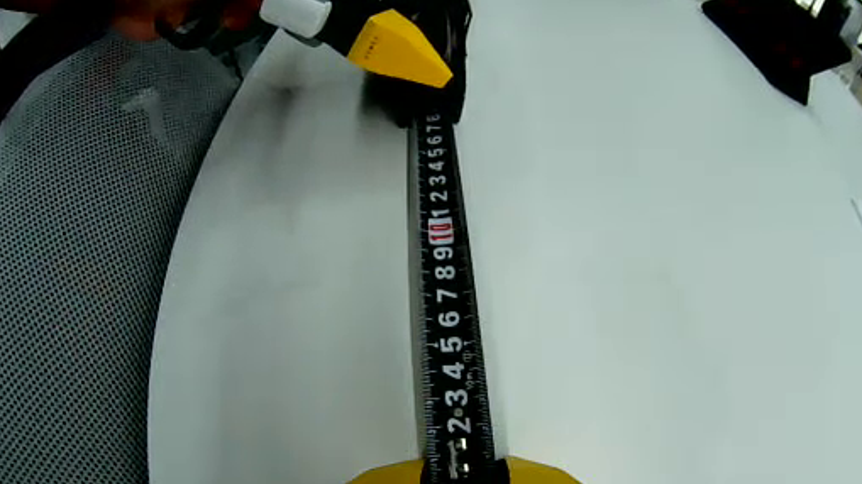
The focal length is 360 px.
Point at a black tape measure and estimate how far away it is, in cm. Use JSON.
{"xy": [458, 451], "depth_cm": 10.7}
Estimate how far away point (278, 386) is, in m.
0.137
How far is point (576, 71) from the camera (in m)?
0.223
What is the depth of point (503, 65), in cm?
22.6
